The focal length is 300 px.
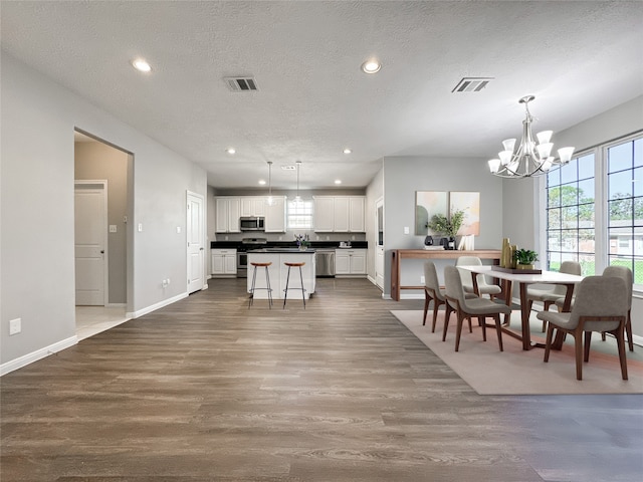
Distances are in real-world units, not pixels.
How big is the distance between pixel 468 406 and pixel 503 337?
1.90 metres

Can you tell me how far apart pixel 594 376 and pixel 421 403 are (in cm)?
162

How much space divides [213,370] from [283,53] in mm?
2755

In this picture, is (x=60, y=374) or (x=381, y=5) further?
(x=60, y=374)

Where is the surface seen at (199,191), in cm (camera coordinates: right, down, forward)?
(-271, -110, 662)

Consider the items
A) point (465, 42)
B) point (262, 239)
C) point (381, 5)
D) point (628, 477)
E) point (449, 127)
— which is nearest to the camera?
point (628, 477)

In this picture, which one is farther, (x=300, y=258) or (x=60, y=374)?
(x=300, y=258)

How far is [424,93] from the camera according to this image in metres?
3.24

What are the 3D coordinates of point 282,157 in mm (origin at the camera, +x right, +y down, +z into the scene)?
(-747, -1620, 5762)

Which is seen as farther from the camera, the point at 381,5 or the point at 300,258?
the point at 300,258

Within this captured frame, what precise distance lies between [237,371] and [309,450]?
1.16m

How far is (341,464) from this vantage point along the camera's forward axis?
1472 millimetres

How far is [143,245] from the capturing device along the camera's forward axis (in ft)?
14.7

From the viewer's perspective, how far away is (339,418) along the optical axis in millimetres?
1847

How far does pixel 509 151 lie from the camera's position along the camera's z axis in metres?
3.42

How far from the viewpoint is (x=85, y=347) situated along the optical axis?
10.1 feet

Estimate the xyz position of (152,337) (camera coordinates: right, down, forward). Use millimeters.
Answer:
(-1938, 1110, 3416)

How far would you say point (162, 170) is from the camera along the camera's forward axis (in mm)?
5070

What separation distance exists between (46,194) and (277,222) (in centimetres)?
635

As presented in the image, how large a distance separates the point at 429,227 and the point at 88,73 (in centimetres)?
540

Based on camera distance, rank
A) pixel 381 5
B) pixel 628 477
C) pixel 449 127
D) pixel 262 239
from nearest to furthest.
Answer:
pixel 628 477 → pixel 381 5 → pixel 449 127 → pixel 262 239

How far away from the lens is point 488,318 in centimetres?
438

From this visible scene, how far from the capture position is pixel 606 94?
10.7ft
